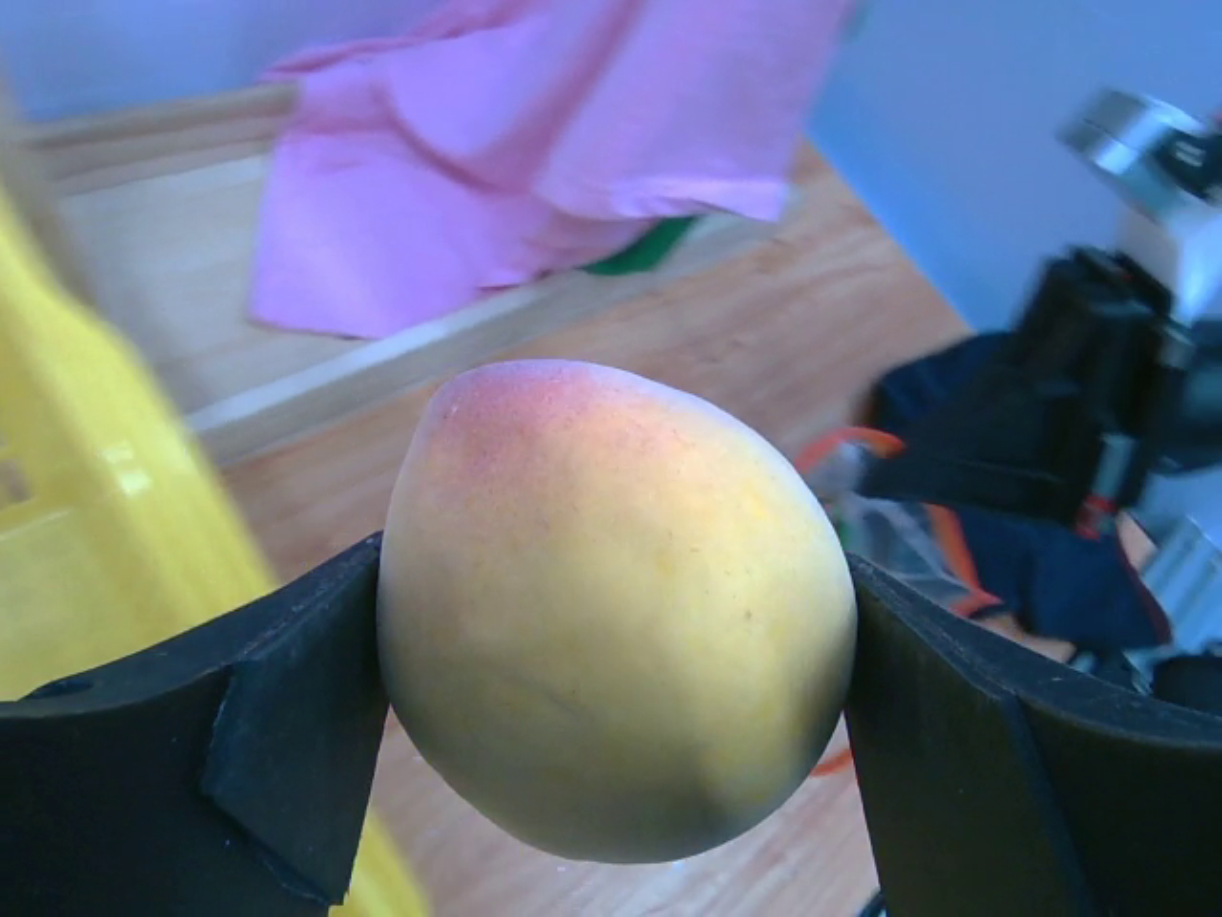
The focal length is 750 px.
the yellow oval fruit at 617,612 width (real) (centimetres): 7
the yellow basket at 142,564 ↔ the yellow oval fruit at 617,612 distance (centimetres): 18
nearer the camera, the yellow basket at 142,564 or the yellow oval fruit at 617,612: yellow oval fruit
